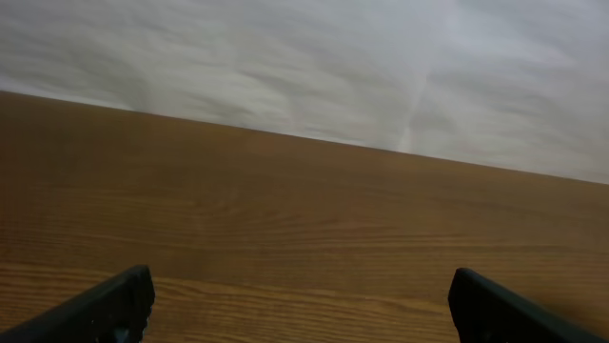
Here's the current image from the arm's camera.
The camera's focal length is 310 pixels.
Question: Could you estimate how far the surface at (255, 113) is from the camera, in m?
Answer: Approx. 0.625 metres.

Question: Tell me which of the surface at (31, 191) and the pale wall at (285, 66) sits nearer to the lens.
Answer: The surface at (31, 191).

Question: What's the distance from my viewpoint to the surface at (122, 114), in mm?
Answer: Approx. 587 millimetres.

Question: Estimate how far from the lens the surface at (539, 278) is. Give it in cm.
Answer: Approx. 38.8 centimetres.

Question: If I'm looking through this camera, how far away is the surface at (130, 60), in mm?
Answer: Approx. 573 millimetres.

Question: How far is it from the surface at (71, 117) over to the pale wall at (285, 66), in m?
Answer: Approx. 0.395 metres.

